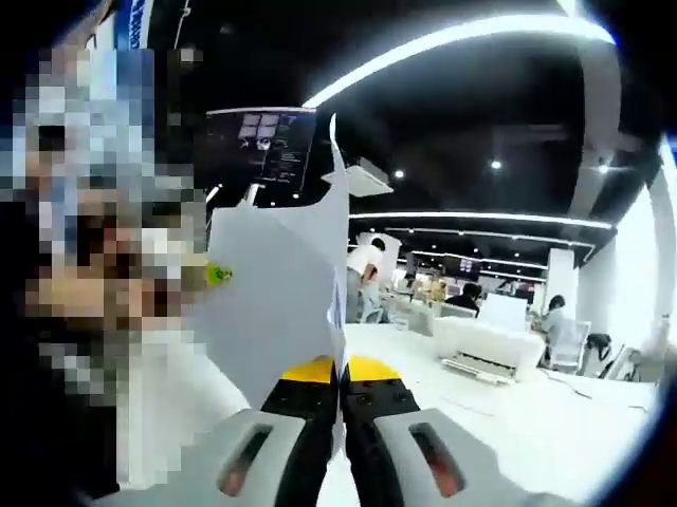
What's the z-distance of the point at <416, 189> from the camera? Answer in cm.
376.9
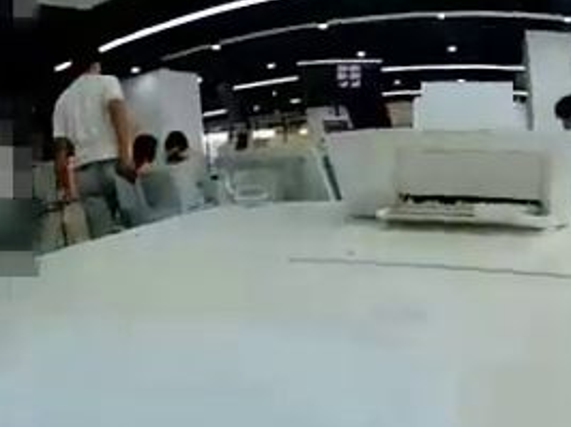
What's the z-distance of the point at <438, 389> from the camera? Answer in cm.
18.3
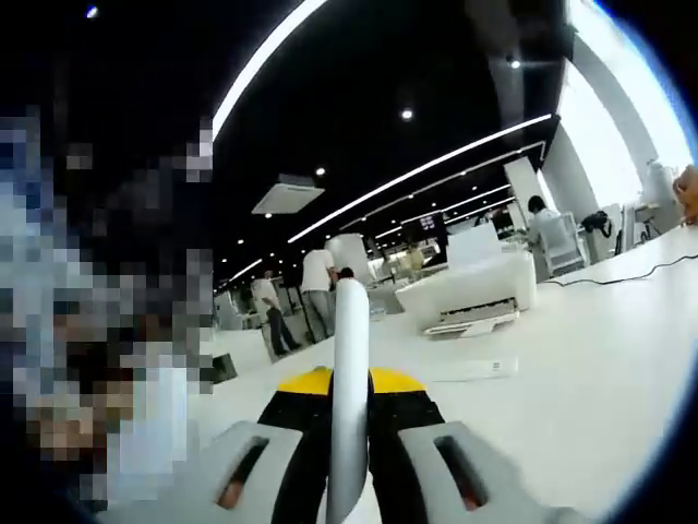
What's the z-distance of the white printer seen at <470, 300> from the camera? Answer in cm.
59.9
